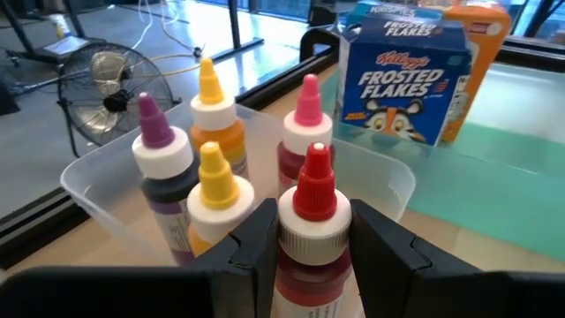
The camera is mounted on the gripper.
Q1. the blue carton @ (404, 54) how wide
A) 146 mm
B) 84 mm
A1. B

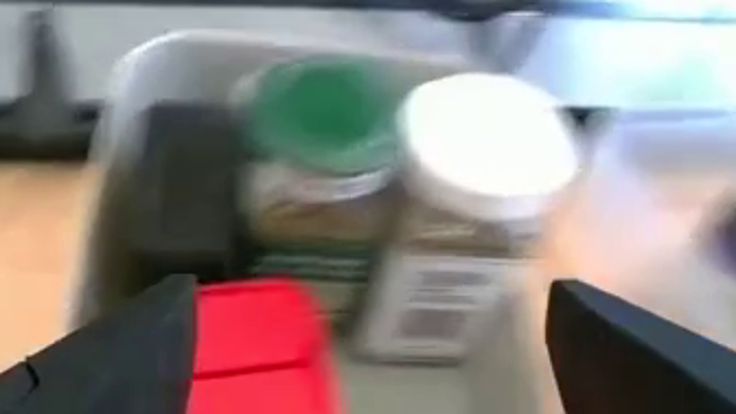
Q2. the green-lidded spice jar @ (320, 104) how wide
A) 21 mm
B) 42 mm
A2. B

